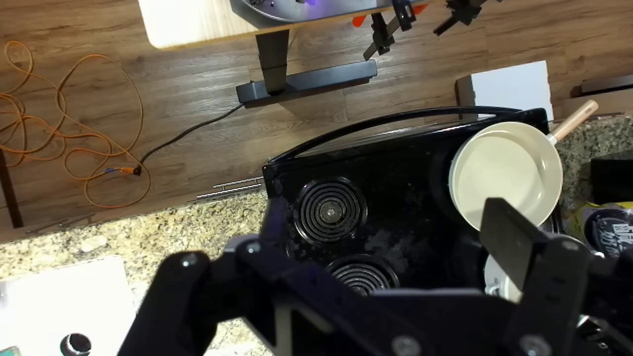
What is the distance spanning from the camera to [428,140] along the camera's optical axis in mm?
921

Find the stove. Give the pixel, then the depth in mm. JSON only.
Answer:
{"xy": [410, 182], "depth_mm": 925}

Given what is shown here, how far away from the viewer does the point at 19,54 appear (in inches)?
60.54

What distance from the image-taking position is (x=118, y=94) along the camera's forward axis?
62.79 inches

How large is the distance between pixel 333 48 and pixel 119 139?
104.7cm

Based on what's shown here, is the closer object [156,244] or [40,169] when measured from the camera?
[156,244]

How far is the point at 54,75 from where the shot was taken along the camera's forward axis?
1561mm

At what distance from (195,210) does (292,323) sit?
2.835ft

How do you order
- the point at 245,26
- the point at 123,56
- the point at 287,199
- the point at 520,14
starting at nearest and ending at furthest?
the point at 245,26
the point at 287,199
the point at 123,56
the point at 520,14

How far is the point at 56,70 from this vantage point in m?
1.560

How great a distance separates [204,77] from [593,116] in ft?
4.769

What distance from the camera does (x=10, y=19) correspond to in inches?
59.75

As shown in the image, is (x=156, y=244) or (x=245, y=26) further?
(x=156, y=244)

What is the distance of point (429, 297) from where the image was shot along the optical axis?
9.6cm

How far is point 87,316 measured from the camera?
2.986 feet

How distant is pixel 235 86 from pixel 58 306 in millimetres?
1066

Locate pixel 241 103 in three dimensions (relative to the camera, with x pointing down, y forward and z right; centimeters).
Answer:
(-33.0, 158.1, -33.9)

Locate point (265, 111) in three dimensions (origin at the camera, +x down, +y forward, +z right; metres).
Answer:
(-0.312, 1.669, -0.244)
